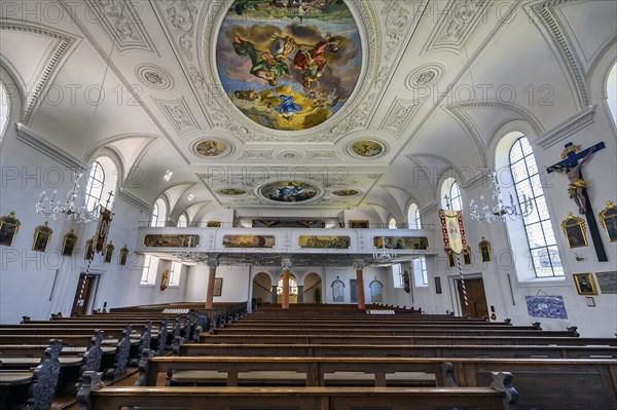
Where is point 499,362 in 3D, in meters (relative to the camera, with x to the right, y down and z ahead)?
(1.65, 1.36, 2.44)

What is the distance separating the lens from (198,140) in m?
10.7

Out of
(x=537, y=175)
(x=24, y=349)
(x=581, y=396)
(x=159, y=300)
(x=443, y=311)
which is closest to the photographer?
(x=581, y=396)

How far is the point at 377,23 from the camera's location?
6.15m

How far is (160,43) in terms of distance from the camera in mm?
6430

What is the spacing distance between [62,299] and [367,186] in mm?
12997

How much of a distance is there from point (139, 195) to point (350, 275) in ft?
49.3

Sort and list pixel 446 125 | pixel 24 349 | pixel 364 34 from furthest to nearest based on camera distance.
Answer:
1. pixel 446 125
2. pixel 364 34
3. pixel 24 349

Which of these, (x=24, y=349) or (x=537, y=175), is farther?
(x=537, y=175)

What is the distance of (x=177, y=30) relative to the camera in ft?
20.4

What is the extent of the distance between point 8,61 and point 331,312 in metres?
11.6

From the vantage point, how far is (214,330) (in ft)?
15.4

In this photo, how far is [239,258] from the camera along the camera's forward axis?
16.4 m

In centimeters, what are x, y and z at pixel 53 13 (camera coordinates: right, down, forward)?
(-499, -375, 555)

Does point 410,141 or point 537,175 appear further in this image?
point 410,141

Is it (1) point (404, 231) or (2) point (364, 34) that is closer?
(2) point (364, 34)

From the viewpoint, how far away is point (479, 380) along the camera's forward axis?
8.08 ft

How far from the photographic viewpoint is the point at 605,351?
10.8ft

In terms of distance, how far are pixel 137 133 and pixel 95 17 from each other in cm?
460

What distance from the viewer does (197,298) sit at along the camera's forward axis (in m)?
20.3

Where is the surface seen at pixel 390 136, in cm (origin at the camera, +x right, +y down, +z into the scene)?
(303, -256, 1049)

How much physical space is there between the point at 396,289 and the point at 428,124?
12.2 m

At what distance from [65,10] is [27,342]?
5992 mm
